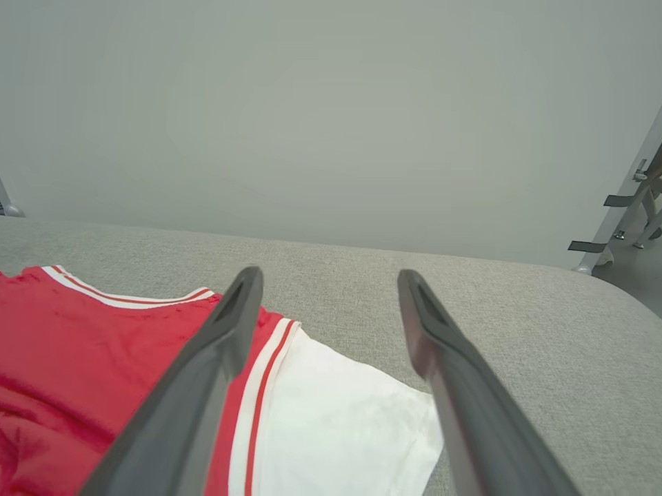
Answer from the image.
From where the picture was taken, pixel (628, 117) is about five hundred seventeen millimetres away.
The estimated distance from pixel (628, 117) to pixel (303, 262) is five hundred fifty-two millimetres.
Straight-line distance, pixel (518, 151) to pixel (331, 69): three hundred twenty-seven millimetres.
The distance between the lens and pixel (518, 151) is five hundred fifty-six millimetres.
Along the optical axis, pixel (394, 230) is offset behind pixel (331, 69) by one hundred thirty-eight millimetres.
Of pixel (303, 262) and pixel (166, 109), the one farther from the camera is pixel (166, 109).
